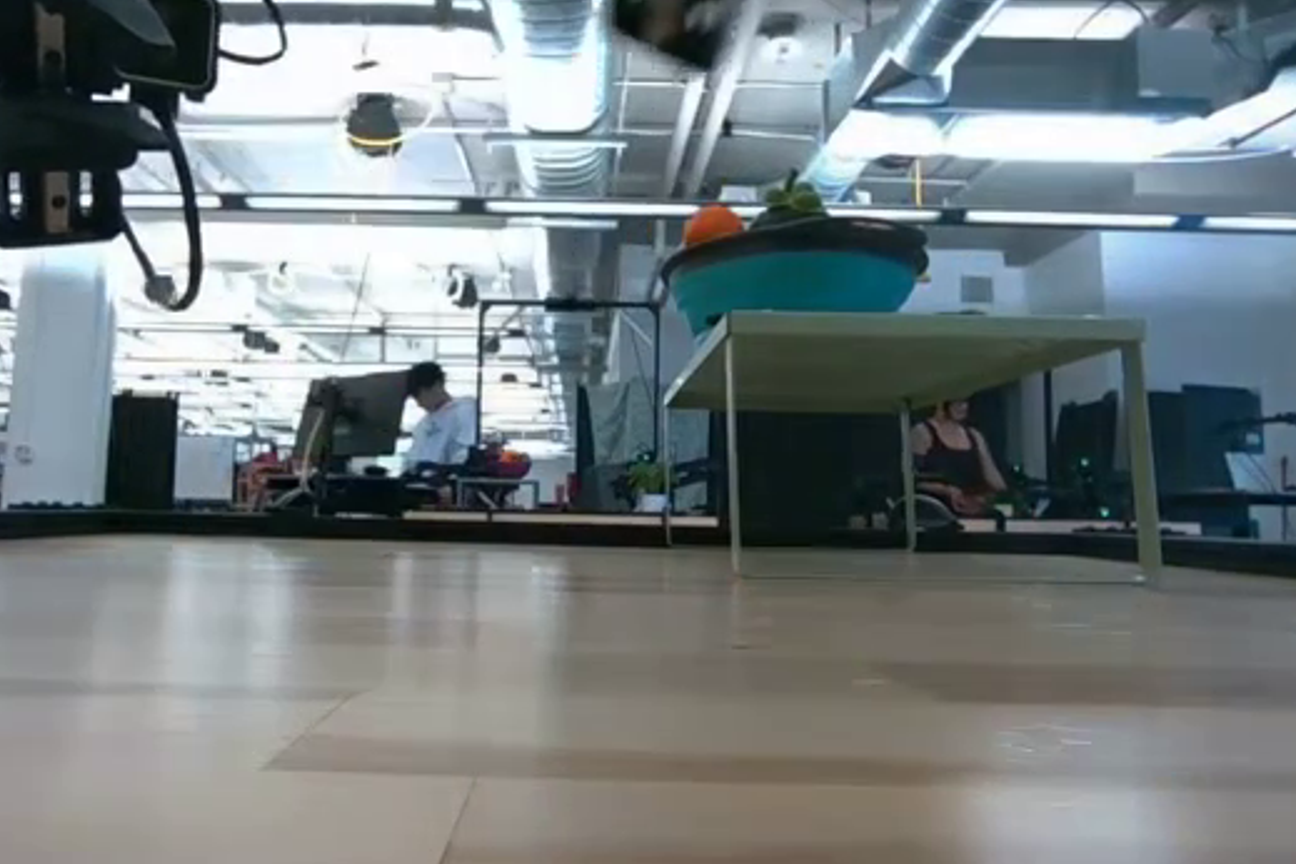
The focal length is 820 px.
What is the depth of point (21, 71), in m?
0.33
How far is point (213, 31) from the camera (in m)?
0.38
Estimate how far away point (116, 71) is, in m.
0.37
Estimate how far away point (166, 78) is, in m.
0.38
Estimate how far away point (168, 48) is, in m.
0.28
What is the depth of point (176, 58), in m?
0.38
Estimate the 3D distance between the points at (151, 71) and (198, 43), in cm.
2.5
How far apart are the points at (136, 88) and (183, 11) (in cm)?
4.3
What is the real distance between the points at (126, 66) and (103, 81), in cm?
1.4
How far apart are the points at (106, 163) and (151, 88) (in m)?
0.06
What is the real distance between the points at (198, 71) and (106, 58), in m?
0.04
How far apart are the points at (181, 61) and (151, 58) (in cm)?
1.3
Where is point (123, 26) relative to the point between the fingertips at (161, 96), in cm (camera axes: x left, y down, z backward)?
0.6, -1.9, 1.3
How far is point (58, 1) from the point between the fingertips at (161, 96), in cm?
4.3
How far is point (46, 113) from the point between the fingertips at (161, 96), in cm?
5.0
